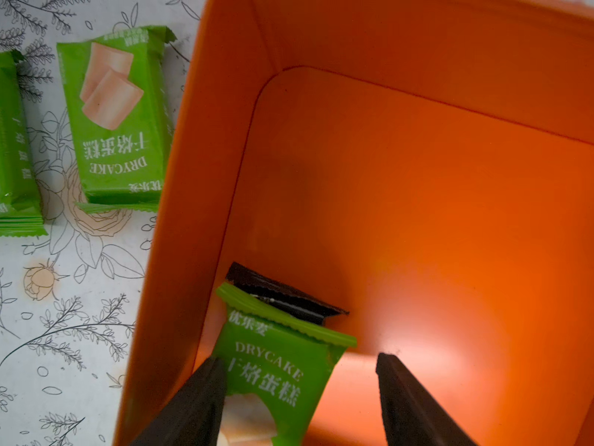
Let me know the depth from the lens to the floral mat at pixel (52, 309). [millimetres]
135 mm.
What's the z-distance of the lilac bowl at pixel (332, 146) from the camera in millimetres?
Not in frame.
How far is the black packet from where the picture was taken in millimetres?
105 mm.
